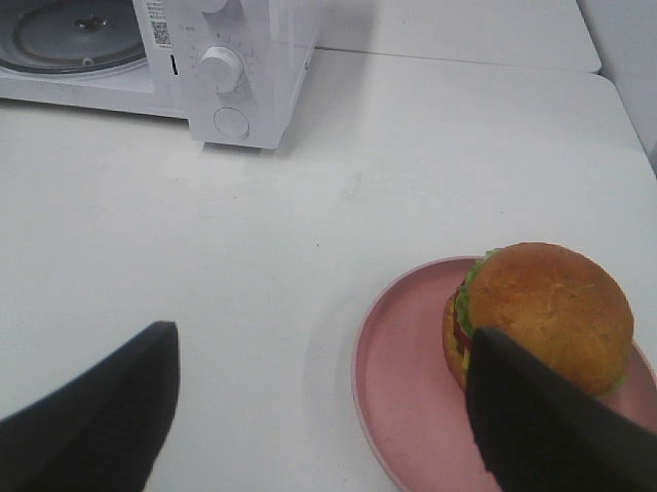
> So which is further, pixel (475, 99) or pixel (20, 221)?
pixel (475, 99)
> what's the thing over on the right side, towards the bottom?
It's a burger with a browned bun and some green lettuce showing.
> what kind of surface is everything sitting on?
A plain white tabletop.
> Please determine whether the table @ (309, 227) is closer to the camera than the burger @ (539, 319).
no
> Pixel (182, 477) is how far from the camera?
about 331 millimeters
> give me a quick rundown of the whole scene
A burger sits on a pink plate at the lower right of a white table. At the upper left is a white appliance with round knobs, which looks like a microwave. Two dark gripper fingers come in from the bottom edge.
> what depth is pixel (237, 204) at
about 497 millimeters
